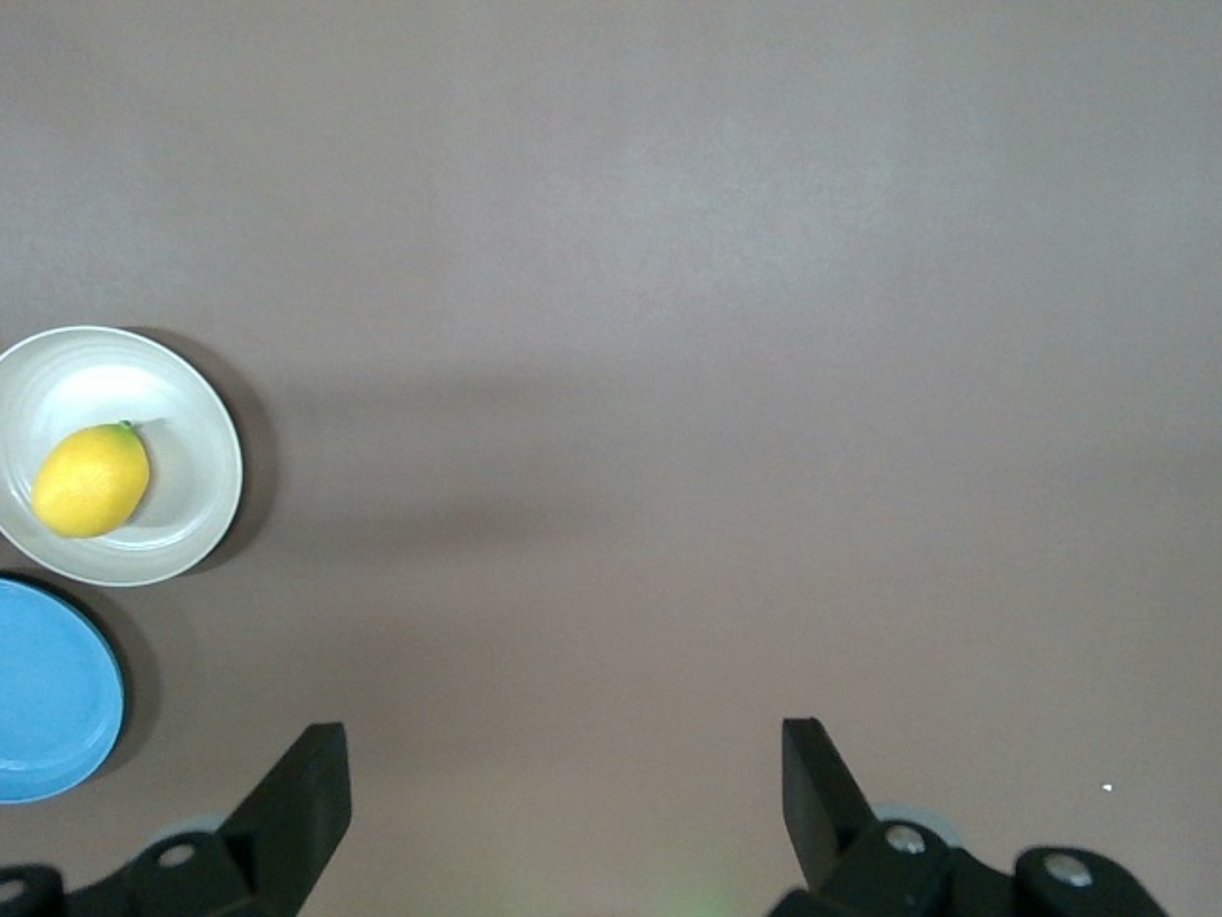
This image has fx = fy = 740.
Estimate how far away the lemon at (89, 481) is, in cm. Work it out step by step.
True size ≈ 7.1 cm
Edge pixels: (68, 438), (113, 528)
Apparent size = √((113 - 68)² + (528 - 438)²) = 101 px
Distance = focal length × true size / apparent size = 740 × 7.1 / 101 = 52.0 cm
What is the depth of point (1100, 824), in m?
0.67
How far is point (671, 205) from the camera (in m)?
0.54
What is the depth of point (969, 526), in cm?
60.4
